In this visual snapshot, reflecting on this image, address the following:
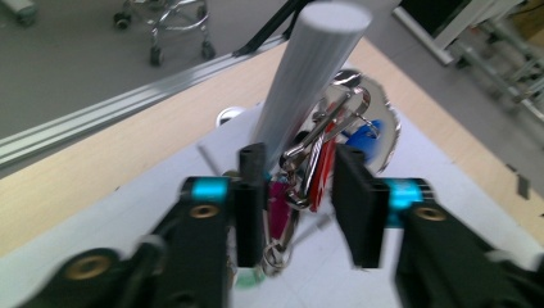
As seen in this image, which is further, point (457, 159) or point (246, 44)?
point (246, 44)

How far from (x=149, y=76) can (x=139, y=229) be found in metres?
0.982

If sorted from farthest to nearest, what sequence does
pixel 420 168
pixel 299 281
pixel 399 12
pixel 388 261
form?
1. pixel 399 12
2. pixel 420 168
3. pixel 388 261
4. pixel 299 281

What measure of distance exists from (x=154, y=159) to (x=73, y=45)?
3.504ft

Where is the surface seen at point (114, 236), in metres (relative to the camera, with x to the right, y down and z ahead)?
(-0.150, 0.080, 0.265)

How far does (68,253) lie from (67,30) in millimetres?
1207

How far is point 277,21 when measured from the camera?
1.185 metres

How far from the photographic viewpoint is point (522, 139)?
5.284 ft

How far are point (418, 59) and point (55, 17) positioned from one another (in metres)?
1.867

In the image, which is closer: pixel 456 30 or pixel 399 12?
pixel 456 30

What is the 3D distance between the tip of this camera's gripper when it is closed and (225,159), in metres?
0.228

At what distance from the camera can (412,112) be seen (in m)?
0.492

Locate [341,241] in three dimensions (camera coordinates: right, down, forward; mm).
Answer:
(83, 104, 325)

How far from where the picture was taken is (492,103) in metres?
1.692

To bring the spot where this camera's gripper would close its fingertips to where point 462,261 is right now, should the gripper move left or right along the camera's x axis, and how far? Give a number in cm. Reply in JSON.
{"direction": "right", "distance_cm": 2.6}

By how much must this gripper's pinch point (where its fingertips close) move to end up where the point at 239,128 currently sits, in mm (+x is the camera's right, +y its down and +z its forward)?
(-51, -37, 244)

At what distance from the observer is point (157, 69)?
1.130m

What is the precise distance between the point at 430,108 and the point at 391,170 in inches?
7.83

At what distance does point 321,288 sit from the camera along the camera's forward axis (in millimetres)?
295

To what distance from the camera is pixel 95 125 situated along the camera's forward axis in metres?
0.950

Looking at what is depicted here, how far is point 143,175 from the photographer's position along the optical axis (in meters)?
0.299

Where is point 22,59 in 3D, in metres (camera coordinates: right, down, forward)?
(-0.895, -0.336, 0.994)

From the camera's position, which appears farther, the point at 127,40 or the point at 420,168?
the point at 127,40

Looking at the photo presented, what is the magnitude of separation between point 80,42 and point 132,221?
1.138 metres

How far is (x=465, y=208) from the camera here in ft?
1.310

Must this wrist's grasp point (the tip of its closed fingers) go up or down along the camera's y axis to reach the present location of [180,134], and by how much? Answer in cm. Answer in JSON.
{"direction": "up", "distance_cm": 3.1}

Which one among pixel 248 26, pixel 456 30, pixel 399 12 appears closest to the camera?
pixel 248 26
